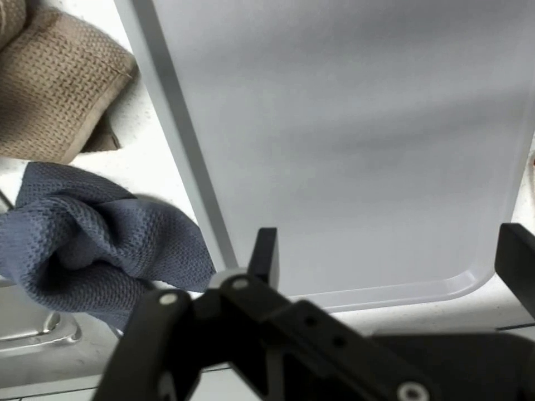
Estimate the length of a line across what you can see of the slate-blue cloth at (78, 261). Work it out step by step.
Actual size: about 12.6 cm
Opposite edges: (59, 311), (111, 181)
Size in the image = sqrt((111 - 59)^2 + (311 - 181)^2) = 140 px
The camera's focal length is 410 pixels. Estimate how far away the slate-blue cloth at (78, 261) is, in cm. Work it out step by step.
Distance = focal length * actual size / size in the image = 410 * 12.6 / 140 = 36.9 cm
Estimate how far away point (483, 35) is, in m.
0.299
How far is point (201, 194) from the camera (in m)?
0.375
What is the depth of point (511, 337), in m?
0.096
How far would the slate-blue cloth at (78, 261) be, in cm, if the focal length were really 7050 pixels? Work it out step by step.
Distance = focal length * actual size / size in the image = 7050 * 12.6 / 140 = 634.5 cm
